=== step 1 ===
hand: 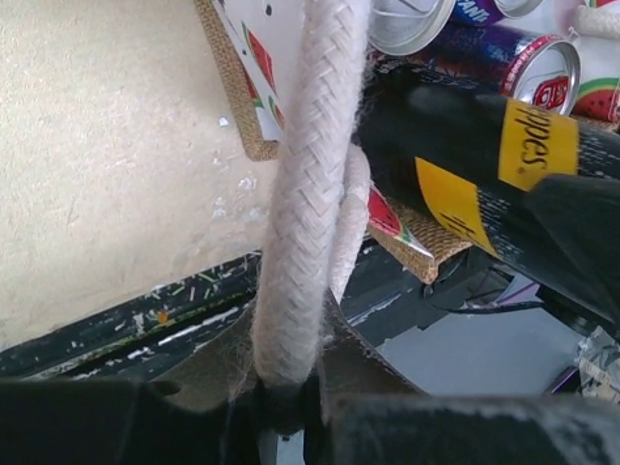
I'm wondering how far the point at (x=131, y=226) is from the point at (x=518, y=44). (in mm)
223 mm

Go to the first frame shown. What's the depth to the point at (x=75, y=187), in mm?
265 mm

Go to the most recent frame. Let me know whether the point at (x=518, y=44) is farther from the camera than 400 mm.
no

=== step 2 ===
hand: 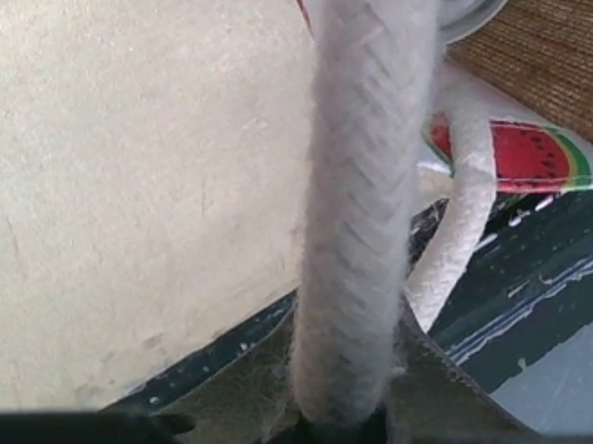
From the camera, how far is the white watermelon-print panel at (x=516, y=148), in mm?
177 mm

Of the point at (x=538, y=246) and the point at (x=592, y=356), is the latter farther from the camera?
yes

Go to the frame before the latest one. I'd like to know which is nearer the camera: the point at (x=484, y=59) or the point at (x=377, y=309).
the point at (x=484, y=59)

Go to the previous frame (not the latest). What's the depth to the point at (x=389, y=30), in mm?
180 mm

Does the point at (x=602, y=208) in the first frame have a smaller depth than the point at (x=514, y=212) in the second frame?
yes

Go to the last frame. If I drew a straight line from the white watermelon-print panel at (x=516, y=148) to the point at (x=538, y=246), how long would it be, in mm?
230 mm

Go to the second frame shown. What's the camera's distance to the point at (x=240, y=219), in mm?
314 mm

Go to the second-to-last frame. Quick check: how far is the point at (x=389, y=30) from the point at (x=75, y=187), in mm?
180 mm

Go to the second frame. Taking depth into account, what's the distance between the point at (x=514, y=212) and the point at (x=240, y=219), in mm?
154 mm

